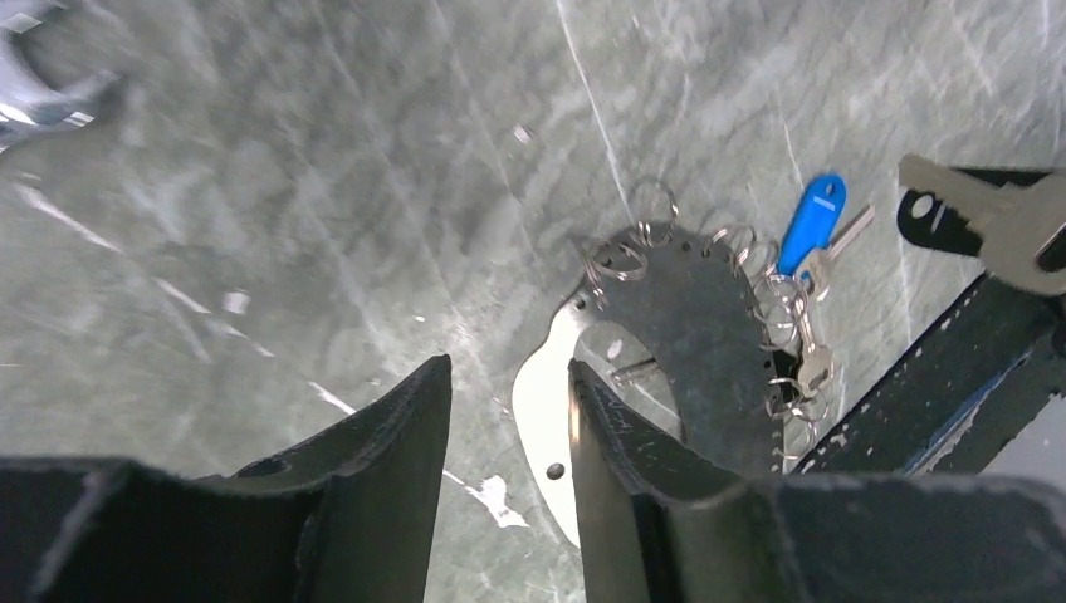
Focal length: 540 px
**Question:** After turning this image 90 degrees to the left, is the silver key at (1016, 216) in the bottom or top half?
Options: bottom | top
**Answer:** top

**Question:** Moving straight at a fixed speed, which of the blue tag at (824, 200) or the silver key at (1016, 216) would take the camera more seconds to touch?
Options: the blue tag | the silver key
**Answer:** the blue tag

**Question:** Advising a photographer using on-camera flash on two matching objects: which risks being overexposed, the blue tag at (824, 200) or the silver key at (1016, 216)?
Options: the silver key | the blue tag
**Answer:** the silver key

